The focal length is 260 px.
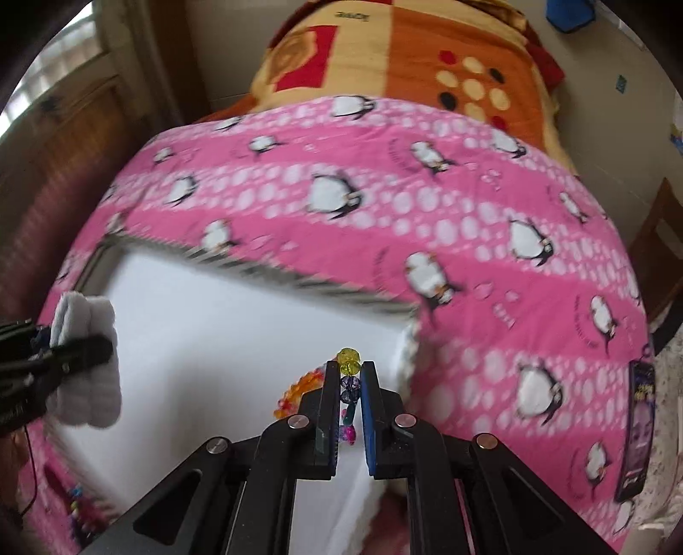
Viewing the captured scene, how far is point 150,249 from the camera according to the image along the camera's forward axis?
20.0 cm

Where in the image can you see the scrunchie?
(86,372)

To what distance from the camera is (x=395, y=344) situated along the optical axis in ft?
0.556

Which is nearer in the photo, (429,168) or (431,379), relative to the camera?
(431,379)

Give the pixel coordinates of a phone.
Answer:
[638,431]

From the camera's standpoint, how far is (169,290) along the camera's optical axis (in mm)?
198

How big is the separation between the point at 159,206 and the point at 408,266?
11.67 inches

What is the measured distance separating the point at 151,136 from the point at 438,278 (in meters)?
0.708

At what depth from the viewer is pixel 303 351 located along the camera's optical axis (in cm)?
17.2

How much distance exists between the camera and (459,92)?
246mm

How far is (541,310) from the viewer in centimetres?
17.7

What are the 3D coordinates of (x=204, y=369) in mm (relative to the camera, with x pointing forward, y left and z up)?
(167, 101, -48)

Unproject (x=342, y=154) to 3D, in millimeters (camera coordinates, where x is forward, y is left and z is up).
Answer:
(240, 1, 152)

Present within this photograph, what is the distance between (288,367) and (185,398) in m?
0.083

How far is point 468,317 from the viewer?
0.597 feet

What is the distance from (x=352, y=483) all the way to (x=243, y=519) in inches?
4.73

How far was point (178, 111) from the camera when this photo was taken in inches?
17.22

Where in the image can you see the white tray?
[222, 342]

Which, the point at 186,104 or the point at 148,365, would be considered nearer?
the point at 148,365

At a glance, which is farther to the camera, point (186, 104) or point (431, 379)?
point (186, 104)
